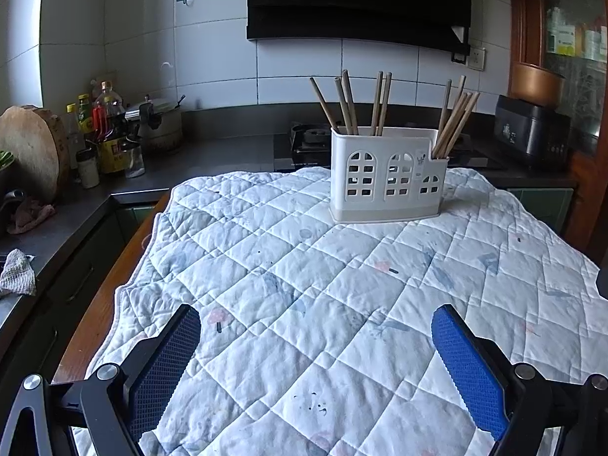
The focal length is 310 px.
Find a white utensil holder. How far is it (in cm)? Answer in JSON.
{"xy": [387, 178], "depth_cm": 45.7}
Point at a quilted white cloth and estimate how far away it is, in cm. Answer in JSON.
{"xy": [316, 417], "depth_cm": 20.7}
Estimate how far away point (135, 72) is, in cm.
96.4
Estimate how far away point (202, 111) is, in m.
1.07
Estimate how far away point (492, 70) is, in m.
1.14
